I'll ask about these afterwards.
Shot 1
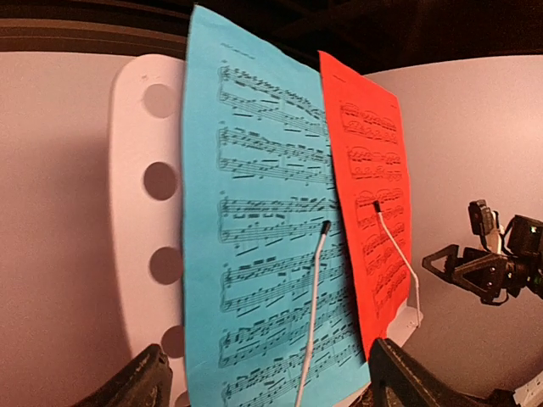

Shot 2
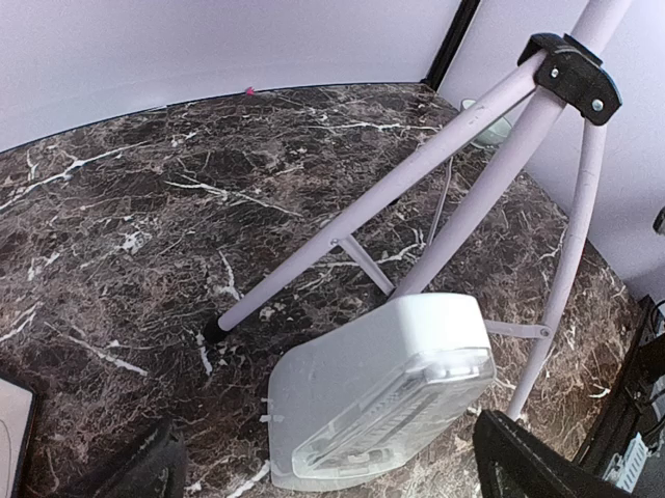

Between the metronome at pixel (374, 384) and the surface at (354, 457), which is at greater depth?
The surface at (354, 457).

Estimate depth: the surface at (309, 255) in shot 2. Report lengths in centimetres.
22 centimeters.

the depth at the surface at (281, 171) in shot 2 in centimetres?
45 centimeters.

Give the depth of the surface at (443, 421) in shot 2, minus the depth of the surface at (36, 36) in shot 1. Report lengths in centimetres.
-134 centimeters.

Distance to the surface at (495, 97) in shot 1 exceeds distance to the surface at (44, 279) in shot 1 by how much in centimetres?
25 centimeters.

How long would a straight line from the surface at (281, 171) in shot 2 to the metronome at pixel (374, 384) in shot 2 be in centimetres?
36 centimeters.

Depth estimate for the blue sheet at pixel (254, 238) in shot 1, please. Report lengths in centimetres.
18 centimeters.

